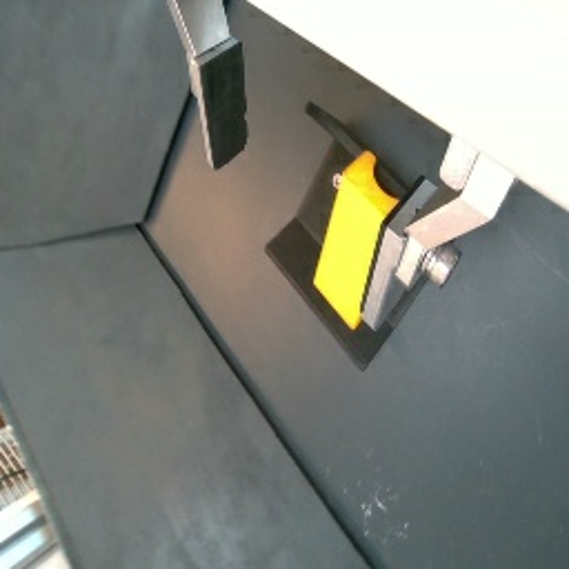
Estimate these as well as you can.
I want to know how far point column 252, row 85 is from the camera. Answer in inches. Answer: The camera is 13.8 inches from point column 252, row 85.
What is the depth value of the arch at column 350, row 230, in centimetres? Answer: Around 23.8 centimetres.
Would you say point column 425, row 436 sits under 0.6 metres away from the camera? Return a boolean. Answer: True
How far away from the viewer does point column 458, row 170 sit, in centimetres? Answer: I'd say 9.0 centimetres.
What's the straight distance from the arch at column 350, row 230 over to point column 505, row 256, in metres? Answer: Roughly 0.123 metres in a straight line.
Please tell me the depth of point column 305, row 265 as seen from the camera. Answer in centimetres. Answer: 31.3 centimetres or so.
